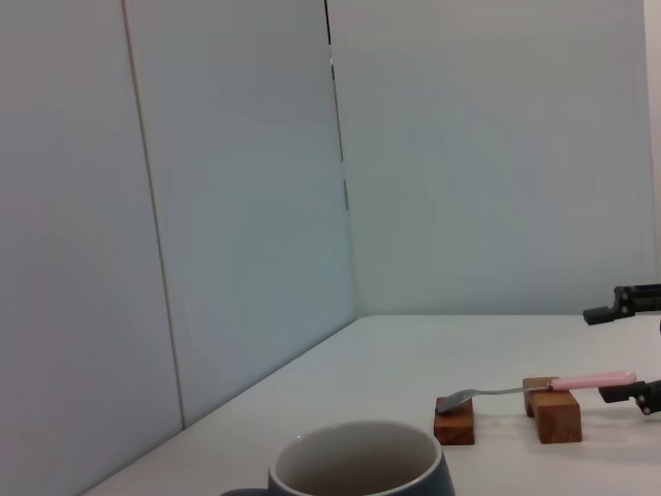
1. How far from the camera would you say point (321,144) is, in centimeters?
85.4
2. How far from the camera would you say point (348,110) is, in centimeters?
89.3
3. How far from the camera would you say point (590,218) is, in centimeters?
79.2
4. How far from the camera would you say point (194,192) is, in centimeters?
61.6
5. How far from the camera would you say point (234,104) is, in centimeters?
68.0
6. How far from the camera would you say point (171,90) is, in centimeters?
59.3
